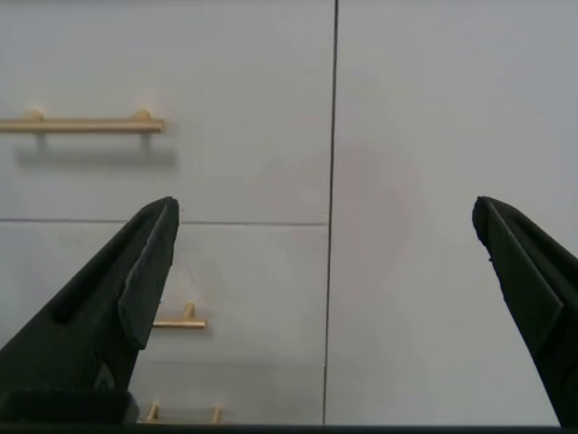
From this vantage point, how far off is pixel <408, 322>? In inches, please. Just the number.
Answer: 17.2
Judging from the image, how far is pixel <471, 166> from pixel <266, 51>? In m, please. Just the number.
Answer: 0.186
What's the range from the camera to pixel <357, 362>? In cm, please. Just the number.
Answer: 48.6
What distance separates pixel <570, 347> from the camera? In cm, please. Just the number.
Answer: 7.8
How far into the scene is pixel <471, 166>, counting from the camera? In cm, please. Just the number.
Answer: 31.6
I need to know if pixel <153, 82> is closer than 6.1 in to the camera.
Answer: No
